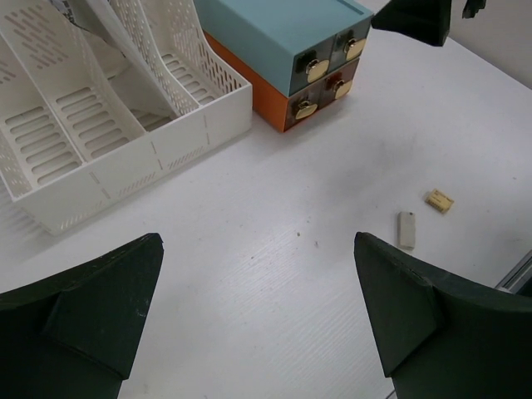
How far must I push the gripper forward so the fingertips line up with the smaller tan block at (439, 199)? Answer in a sentence.
Answer: It's 217 millimetres.
Where is the smaller tan block at (439, 199) left-right relative to the gripper fingers, and how far? Tell me briefly.
Answer: Should be 254 millimetres right.
What's the remaining forward stroke to the small pale grey block at (406, 229)? Tell me briefly.
Answer: About 172 millimetres, forward only.
Do we move right or left to line up with the small pale grey block at (406, 229)? Answer in a sentence.
Answer: It's right for the small pale grey block at (406, 229).
